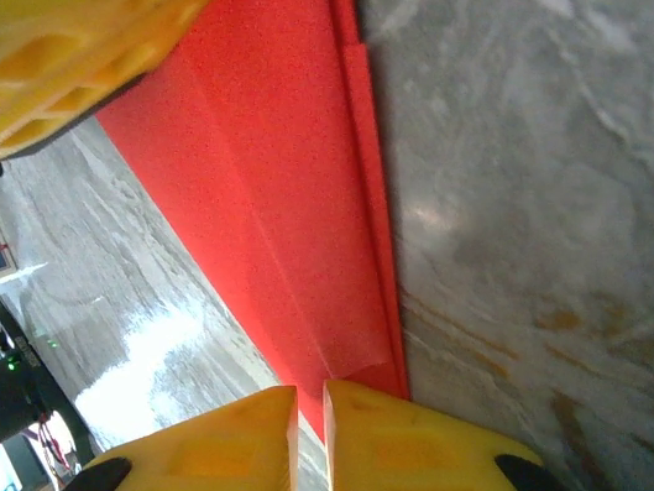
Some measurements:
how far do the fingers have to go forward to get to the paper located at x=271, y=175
1.0 cm
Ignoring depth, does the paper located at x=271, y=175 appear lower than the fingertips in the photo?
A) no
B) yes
A
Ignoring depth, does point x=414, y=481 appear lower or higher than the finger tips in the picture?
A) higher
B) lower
B
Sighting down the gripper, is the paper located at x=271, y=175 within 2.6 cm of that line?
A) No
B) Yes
A
